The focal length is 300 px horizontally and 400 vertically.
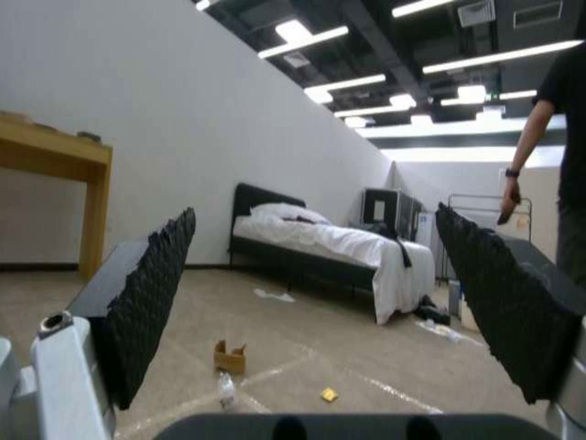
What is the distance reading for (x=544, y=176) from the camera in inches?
193.72

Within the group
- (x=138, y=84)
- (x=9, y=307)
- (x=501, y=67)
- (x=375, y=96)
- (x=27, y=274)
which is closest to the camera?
(x=9, y=307)

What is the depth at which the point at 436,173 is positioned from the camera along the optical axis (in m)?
6.541

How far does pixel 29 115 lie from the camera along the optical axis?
7.072ft

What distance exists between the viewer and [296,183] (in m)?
4.564

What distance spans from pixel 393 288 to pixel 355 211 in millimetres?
3676

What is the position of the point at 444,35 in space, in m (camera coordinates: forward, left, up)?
(6.015, -3.022, 2.804)

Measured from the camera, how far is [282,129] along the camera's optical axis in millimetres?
4270

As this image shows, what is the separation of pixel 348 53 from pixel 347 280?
533.2 centimetres

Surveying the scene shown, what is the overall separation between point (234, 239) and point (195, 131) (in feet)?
3.404

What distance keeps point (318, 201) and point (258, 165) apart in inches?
56.62

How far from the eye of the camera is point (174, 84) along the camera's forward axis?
2.997 metres

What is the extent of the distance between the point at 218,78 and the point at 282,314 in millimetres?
2233

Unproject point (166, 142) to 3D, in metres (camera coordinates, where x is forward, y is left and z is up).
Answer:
(2.957, 1.287, 0.579)

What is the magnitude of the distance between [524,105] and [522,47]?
1.607 metres

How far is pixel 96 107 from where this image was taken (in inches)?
97.55

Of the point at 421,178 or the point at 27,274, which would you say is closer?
the point at 27,274

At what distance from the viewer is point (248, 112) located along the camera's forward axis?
12.335 feet

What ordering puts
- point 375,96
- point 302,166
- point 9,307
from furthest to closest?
point 375,96 → point 302,166 → point 9,307

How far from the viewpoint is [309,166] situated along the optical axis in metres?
4.786

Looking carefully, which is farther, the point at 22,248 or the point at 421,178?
the point at 421,178

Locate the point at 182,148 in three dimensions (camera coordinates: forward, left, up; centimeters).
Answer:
(308.8, 117.7, 56.1)

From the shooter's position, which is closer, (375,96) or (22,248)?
(22,248)
